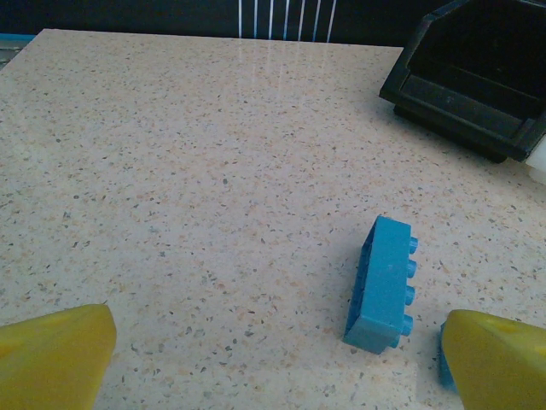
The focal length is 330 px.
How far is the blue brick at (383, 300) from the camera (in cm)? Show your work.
Actual size ≈ 6.8 cm
Opposite edges: (373, 352), (399, 222)
Size in pixels = √((399 - 373)² + (352 - 222)²) = 133 px
Depth = focal length · actual size / size in pixels = 330 · 6.8 / 133 = 16.9 cm
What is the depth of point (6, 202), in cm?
21.3
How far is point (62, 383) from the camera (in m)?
0.073
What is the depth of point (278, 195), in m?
0.233
